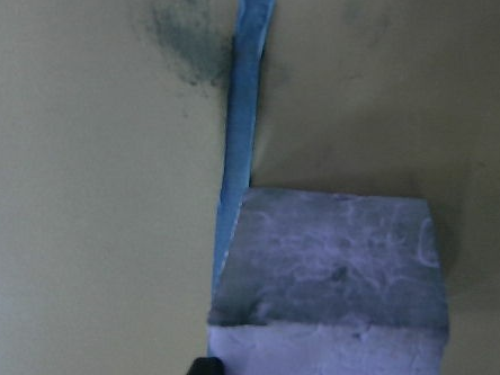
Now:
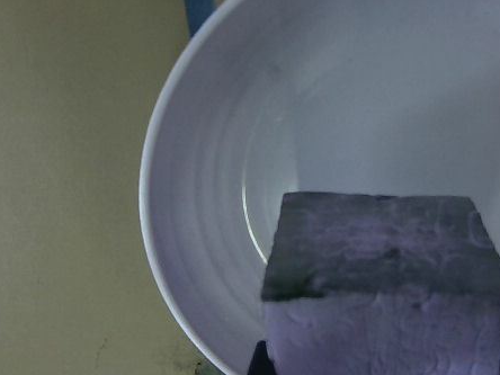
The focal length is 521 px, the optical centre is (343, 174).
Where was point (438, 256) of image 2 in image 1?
moved
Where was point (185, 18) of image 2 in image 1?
out of view
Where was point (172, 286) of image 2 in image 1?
out of view
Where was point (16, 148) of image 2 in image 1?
out of view
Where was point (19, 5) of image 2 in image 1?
out of view
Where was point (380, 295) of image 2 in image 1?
moved
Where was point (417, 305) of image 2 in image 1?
moved
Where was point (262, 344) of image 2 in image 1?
on the gripper
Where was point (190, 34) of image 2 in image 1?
out of view
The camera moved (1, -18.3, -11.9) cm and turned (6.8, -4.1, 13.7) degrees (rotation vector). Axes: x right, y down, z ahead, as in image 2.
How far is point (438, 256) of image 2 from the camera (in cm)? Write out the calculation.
Same point in image 1: it moved, so can't triangulate
Estimated depth ≈ 13.7 cm
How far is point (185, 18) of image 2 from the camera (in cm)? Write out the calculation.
Same point in image 1: out of view, so can't triangulate
Estimated depth ≈ 17.7 cm
